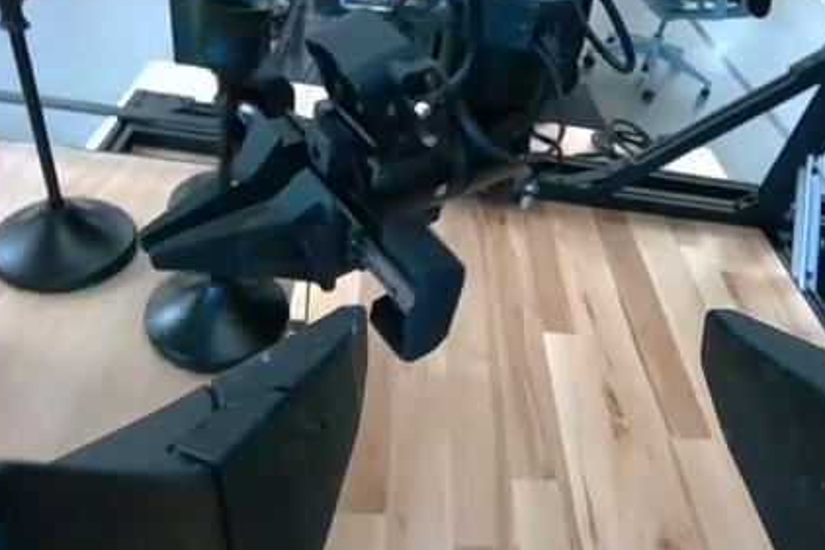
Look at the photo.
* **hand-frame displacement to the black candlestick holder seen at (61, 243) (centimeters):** left: 22.6, then down: 5.7, then forward: 20.4
